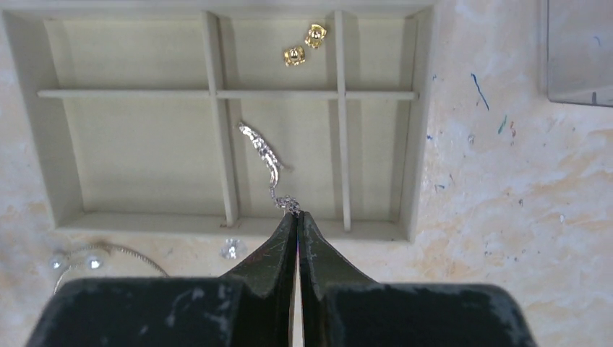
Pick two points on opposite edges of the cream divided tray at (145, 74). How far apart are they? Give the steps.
True span ≈ 22.8 cm
Opposite edges: (29, 120), (426, 120)
Span in pixels = 426 - 29 = 397 px
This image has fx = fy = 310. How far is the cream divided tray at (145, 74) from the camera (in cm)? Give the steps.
Depth = focal length × true span / span in pixels = 310 × 22.8 / 397 = 17.8 cm
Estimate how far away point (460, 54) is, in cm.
18.0
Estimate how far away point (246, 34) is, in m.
0.182
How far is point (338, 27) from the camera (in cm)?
16.3
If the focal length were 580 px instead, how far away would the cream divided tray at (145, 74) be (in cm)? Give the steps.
Depth = focal length × true span / span in pixels = 580 × 22.8 / 397 = 33.3 cm
